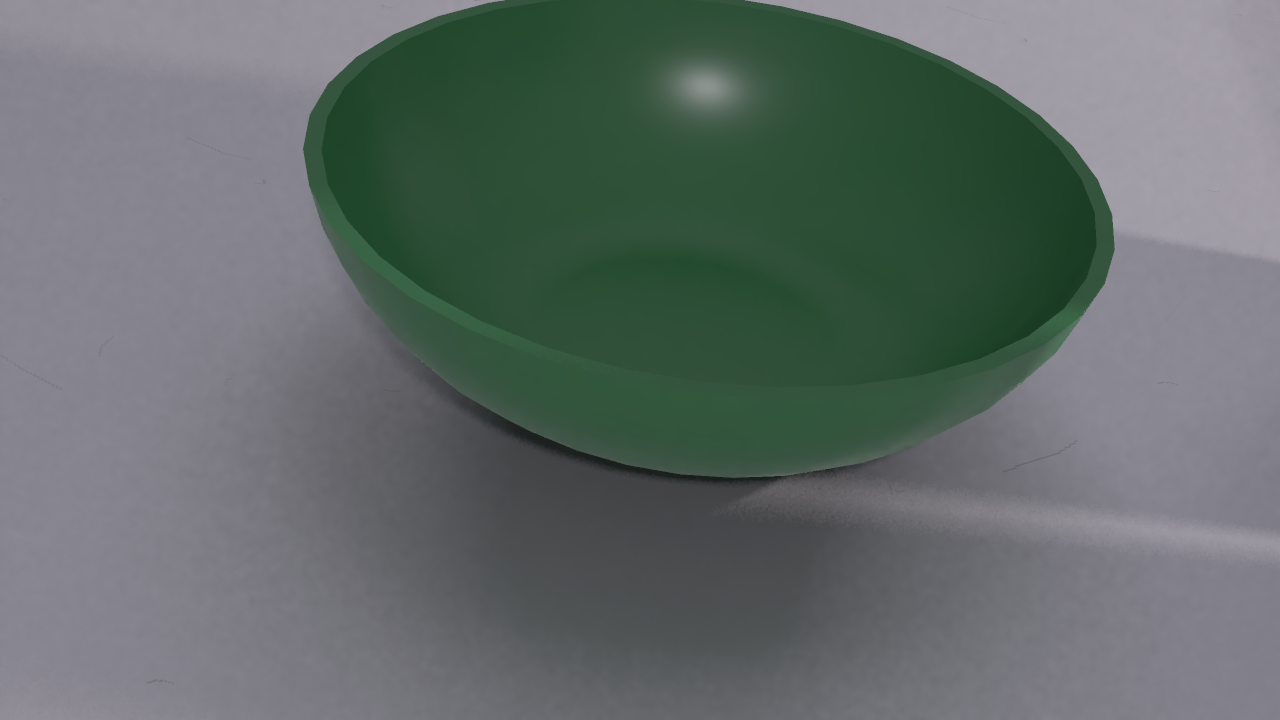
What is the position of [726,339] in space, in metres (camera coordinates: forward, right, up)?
(0.394, 0.015, 0.004)

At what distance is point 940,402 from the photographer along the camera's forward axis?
330 mm

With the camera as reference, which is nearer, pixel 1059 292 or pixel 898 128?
pixel 1059 292

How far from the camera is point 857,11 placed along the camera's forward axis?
526mm

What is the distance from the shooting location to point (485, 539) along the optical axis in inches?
13.62

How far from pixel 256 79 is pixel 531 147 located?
0.252ft

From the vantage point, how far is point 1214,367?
41.2 cm

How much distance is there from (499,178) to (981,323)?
0.310 ft

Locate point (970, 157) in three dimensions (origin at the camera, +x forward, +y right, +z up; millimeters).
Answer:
(411, 62, 38)

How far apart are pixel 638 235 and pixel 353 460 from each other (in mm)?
86

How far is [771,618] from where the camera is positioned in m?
0.338

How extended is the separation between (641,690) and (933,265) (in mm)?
120

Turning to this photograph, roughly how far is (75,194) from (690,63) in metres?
0.120

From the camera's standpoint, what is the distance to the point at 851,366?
391 mm

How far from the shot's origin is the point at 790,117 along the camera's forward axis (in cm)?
42.9

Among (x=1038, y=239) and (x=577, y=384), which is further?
(x=1038, y=239)

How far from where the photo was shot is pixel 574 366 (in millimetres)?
319

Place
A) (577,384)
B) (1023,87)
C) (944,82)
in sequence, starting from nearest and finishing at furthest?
(577,384)
(944,82)
(1023,87)

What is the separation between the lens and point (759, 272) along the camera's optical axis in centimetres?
41.4

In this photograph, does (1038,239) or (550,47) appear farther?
(550,47)

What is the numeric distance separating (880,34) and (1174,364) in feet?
0.275

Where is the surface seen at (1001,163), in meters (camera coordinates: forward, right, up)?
(0.405, 0.066, 0.036)

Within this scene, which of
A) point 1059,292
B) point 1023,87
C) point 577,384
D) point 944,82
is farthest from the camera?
point 1023,87
